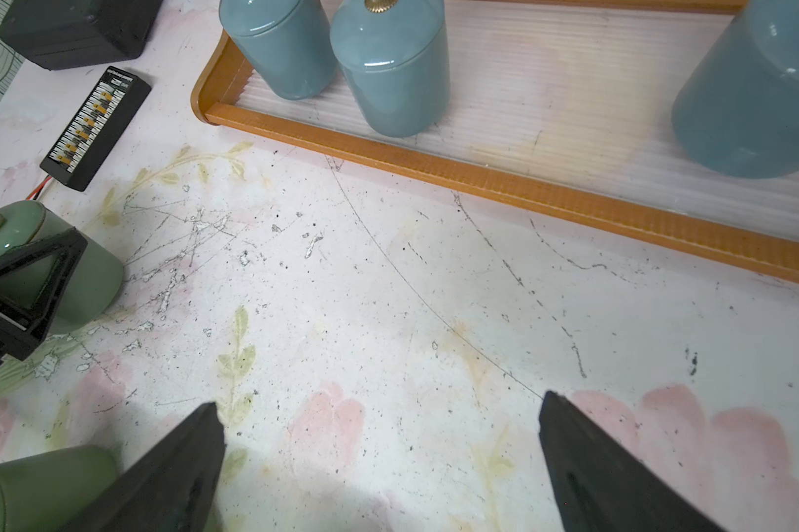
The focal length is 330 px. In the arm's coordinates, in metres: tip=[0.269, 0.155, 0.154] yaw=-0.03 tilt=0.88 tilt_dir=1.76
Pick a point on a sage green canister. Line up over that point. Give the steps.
Sage green canister: at (23, 222)
Where the gripper would land: (433, 395)
Error right in the image ≈ -0.299 m
Error up in the image ≈ 0.110 m
Image right, in the arm's axes = (cos(yaw), sin(yaw)) = (cos(-0.03), sin(-0.03)) = (1.000, -0.030)
Image up, in the arm's axes = (-sin(yaw), cos(yaw)) = (0.030, 1.000)
Move = error right × image right + error up × image up = -0.299 × (1.000, -0.030) + 0.110 × (0.030, 1.000) = (-0.296, 0.119) m
New position = tip + move = (0.269, 0.155) + (-0.296, 0.119) = (-0.027, 0.274) m
Distance to move = √((-0.296)² + 0.119²) = 0.319 m
Lined up before moving (within 0.02 m)? 0.319 ≥ 0.02, so no
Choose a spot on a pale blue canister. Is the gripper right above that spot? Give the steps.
Pale blue canister: at (272, 17)
Where the gripper would land: (433, 395)
Error right in the image ≈ -0.091 m
Error up in the image ≈ 0.231 m
Image right, in the arm's axes = (cos(yaw), sin(yaw)) = (cos(-0.03), sin(-0.03)) = (1.000, -0.030)
Image up, in the arm's axes = (-sin(yaw), cos(yaw)) = (0.030, 1.000)
Move = error right × image right + error up × image up = -0.091 × (1.000, -0.030) + 0.231 × (0.030, 1.000) = (-0.084, 0.234) m
New position = tip + move = (0.269, 0.155) + (-0.084, 0.234) = (0.185, 0.389) m
Distance to move = √((-0.084)² + 0.234²) = 0.249 m
Lined up (within 0.02 m)? 0.249 ≥ 0.02, so no
